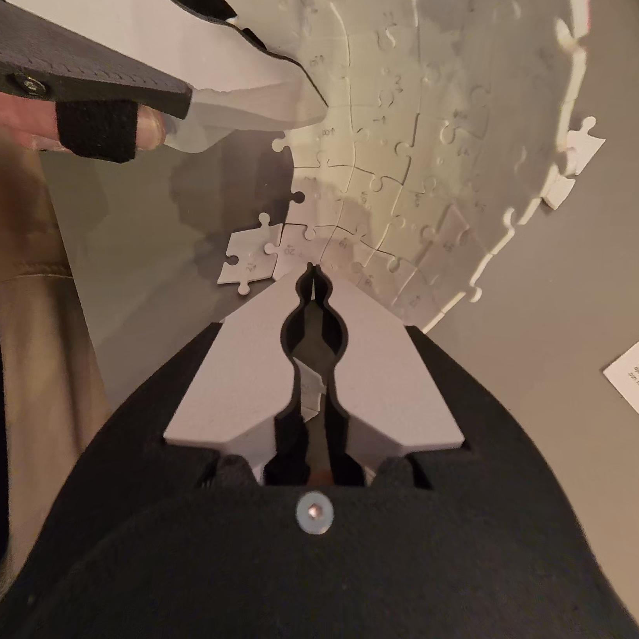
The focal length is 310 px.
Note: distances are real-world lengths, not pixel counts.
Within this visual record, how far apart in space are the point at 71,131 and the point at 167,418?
96 millimetres

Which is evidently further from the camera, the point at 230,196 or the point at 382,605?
the point at 230,196

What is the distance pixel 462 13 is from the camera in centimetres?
6.9

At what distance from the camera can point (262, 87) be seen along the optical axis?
96mm

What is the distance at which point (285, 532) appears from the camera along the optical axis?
5.0 cm

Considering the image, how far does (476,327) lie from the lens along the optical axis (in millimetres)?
150

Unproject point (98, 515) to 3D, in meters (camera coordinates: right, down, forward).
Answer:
(-0.037, 0.032, 0.054)

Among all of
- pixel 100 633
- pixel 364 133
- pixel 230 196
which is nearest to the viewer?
pixel 100 633

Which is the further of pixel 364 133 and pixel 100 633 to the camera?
pixel 364 133

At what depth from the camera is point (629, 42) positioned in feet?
0.492

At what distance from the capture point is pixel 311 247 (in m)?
0.155

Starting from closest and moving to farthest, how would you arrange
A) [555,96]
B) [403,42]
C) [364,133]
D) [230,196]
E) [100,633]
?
1. [100,633]
2. [555,96]
3. [403,42]
4. [364,133]
5. [230,196]

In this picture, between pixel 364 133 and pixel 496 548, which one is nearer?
pixel 496 548

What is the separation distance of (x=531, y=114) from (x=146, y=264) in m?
0.167

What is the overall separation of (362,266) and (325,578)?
0.389 ft

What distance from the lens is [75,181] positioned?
16.3 cm

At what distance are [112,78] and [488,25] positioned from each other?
0.301 ft

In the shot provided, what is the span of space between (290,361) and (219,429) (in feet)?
0.080

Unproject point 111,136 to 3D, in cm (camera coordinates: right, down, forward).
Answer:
(-6.9, -6.1, 9.9)

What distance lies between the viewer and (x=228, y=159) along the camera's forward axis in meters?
0.159

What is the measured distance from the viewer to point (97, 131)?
3.76 inches

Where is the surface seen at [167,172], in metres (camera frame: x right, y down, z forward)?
(-0.081, -0.079, 0.161)

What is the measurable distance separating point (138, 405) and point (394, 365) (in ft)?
0.204
